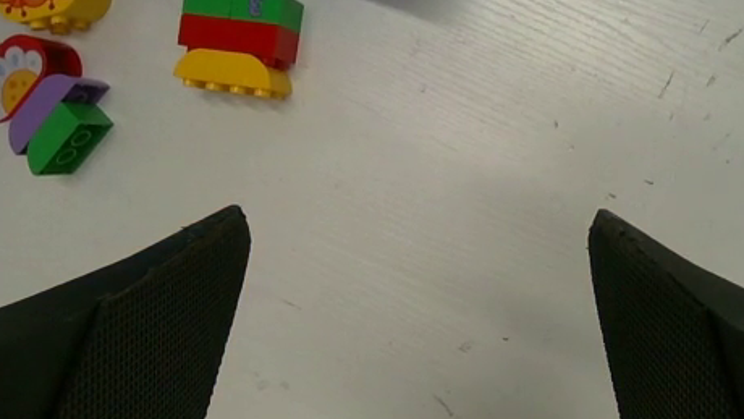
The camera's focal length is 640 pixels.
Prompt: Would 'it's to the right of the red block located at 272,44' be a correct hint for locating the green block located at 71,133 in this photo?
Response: No.

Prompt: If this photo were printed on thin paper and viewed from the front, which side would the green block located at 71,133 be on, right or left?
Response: Left.

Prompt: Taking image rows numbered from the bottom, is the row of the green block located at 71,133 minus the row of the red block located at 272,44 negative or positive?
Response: Negative.

